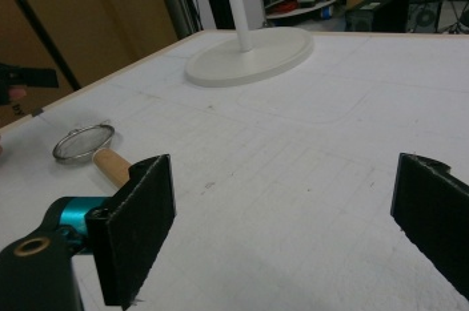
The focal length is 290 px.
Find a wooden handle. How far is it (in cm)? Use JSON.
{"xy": [108, 161], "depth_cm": 27.5}
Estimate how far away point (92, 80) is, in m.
1.825
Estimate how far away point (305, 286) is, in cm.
15.9
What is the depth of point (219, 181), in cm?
24.6
